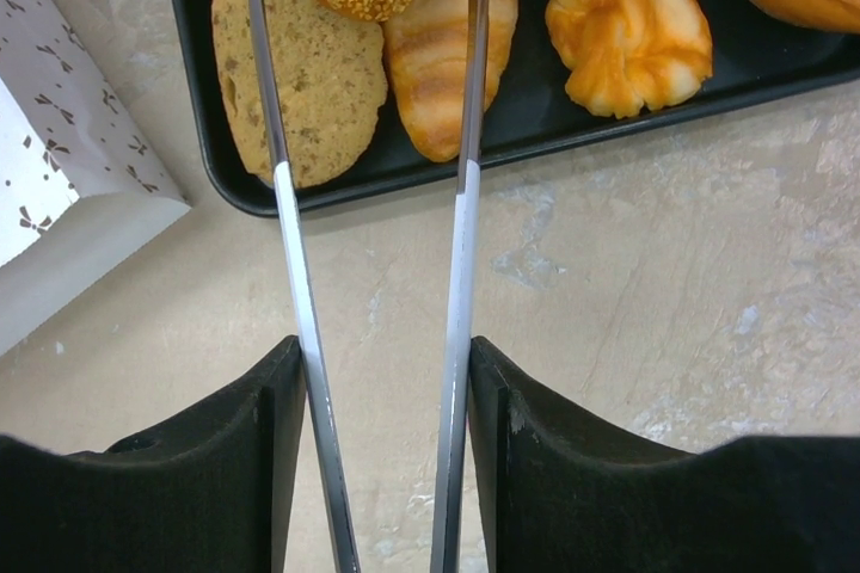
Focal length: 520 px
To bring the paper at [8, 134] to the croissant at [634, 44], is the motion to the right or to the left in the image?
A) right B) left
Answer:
A
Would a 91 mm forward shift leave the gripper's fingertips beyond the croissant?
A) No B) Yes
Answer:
A
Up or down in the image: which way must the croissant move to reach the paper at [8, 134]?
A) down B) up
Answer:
A
